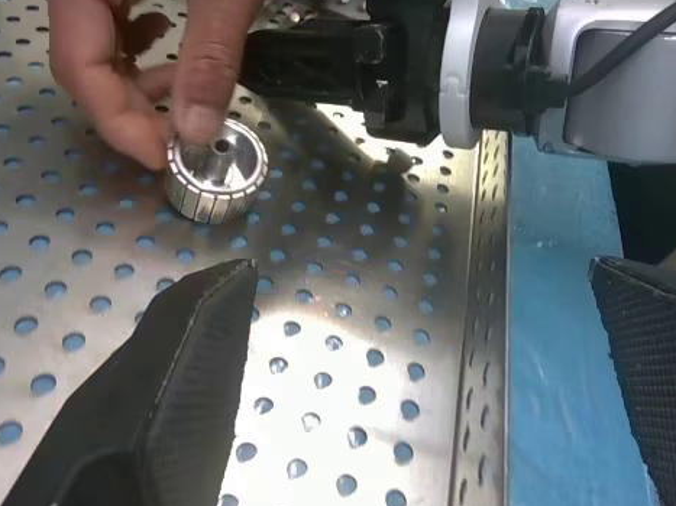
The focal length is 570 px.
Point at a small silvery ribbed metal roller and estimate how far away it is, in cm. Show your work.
Position in the image: (213, 181)
Opposite edges: (166, 193), (265, 155)
Apparent span = √((265 − 166)² + (193 − 155)²) = 106 px
True span ≈ 3.9 cm
Distance from the camera = focal length × true span ÷ apparent span = 570 × 3.9 ÷ 106 = 21.0 cm
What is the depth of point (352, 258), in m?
0.213
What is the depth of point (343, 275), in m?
0.206
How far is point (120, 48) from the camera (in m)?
0.212
